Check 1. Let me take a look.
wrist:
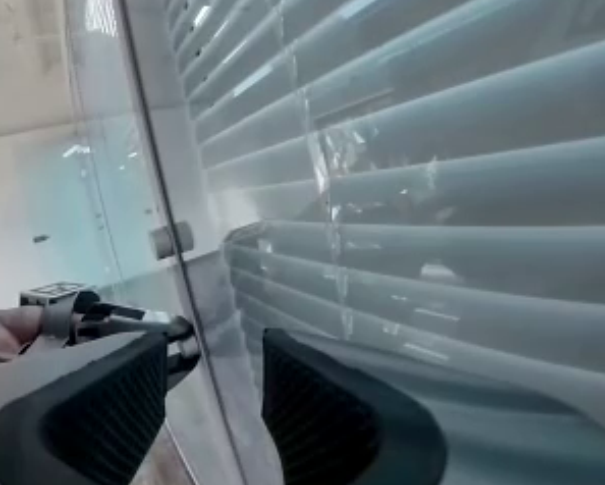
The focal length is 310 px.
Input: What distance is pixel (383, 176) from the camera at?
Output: Roughly 12.5 centimetres from the viewpoint.
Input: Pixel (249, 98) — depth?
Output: 17.6 centimetres.
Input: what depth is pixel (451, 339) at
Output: Depth: 12.4 centimetres.
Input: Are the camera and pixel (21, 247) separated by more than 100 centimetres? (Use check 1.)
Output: Yes.
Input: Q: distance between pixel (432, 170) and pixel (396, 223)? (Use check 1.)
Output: Looks like 2.8 centimetres.
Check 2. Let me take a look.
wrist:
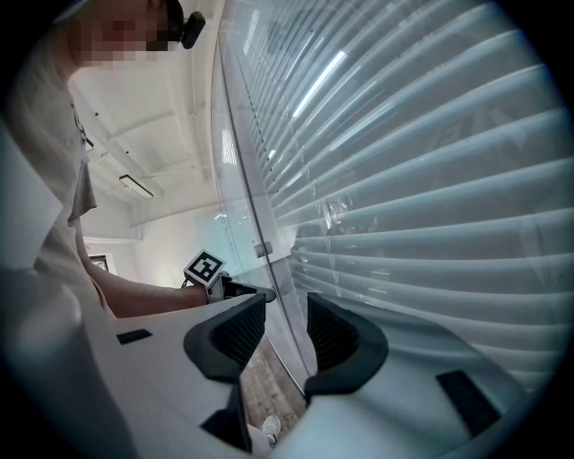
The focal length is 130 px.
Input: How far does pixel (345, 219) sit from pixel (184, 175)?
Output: Looks like 472.2 centimetres.
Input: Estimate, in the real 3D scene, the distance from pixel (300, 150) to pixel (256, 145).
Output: Close to 17.3 centimetres.
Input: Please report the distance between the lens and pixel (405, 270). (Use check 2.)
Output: The camera is 8.0 centimetres from pixel (405, 270).
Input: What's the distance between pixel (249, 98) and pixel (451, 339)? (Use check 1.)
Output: Straight line: 16.5 centimetres.
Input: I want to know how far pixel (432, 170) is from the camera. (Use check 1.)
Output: Pixel (432, 170) sits about 10.8 centimetres away.
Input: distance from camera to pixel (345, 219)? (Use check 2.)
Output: It's 12.8 centimetres away.
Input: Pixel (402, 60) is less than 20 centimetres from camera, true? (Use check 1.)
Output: Yes.
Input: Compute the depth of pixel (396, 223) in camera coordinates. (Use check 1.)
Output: Depth: 12.9 centimetres.
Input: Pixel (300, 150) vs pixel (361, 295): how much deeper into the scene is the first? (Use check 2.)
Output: The gap is 3.2 centimetres.
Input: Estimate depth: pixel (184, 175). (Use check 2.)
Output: Close to 334.8 centimetres.
